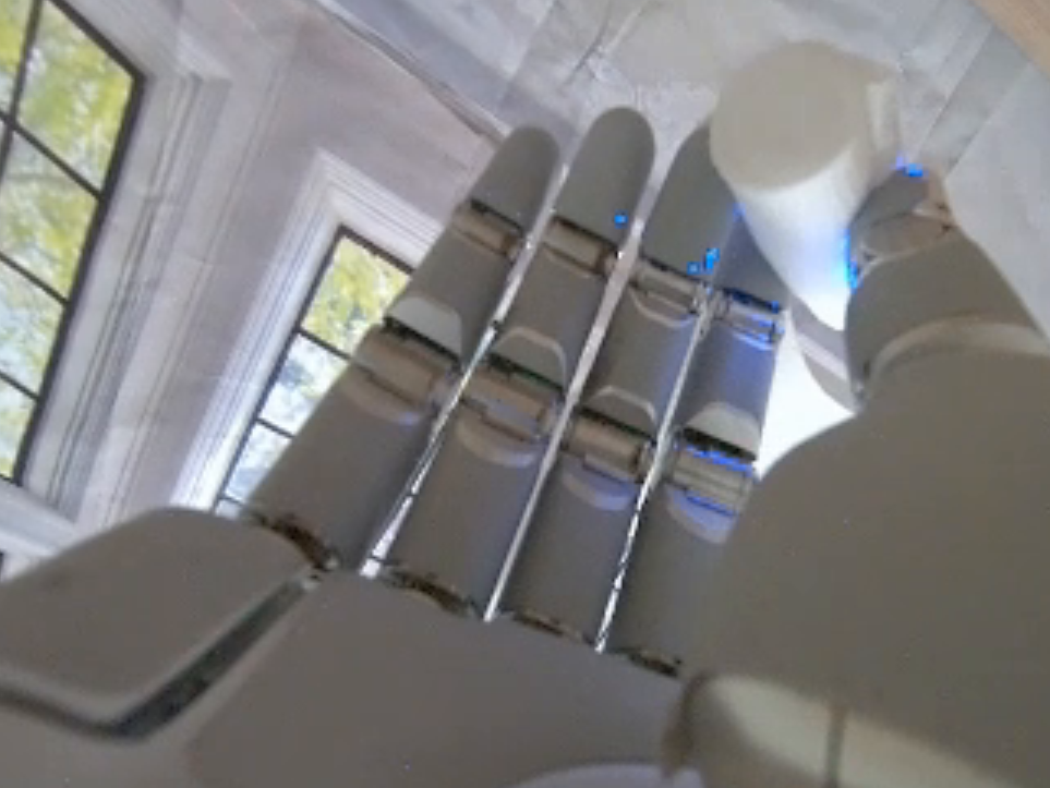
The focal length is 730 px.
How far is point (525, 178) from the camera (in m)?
0.128
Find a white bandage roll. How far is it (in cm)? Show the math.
Position in the image: (806, 112)
Opposite edges: (712, 145), (864, 197)
Apparent size = √((864 − 712)² + (197 − 145)²) = 161 px
Actual size ≈ 2.3 cm
Depth = focal length × actual size / apparent size = 730 × 2.3 / 161 = 10.4 cm
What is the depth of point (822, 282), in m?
0.123
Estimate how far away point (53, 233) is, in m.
0.420
